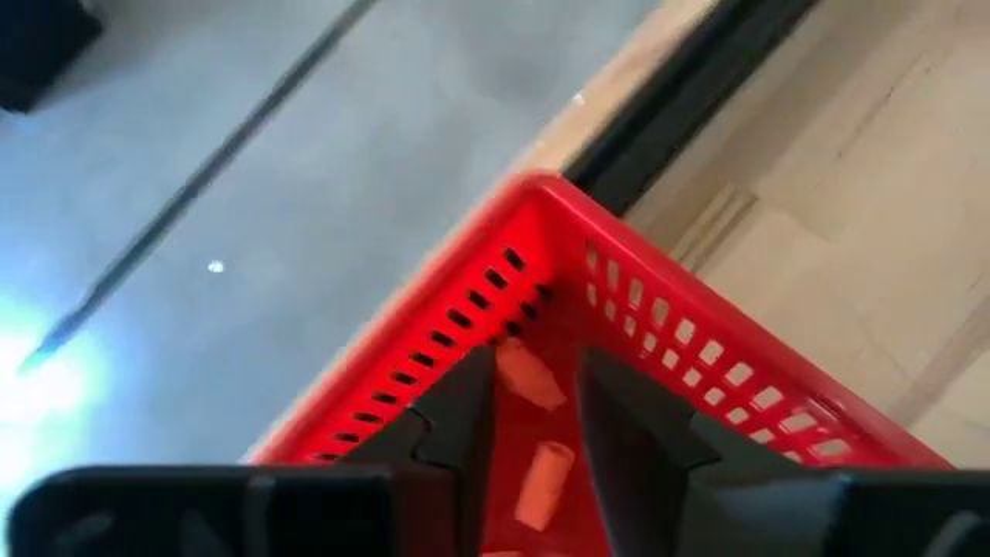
how far is the red bin seen at [650, 294] off the gripper centerline, left or right?
[1] 0.9 inches left
[2] 0.9 inches right
[2]

Give the along-axis distance from the fingertip plane to the red bin seen at [650, 294].
0.2 inches

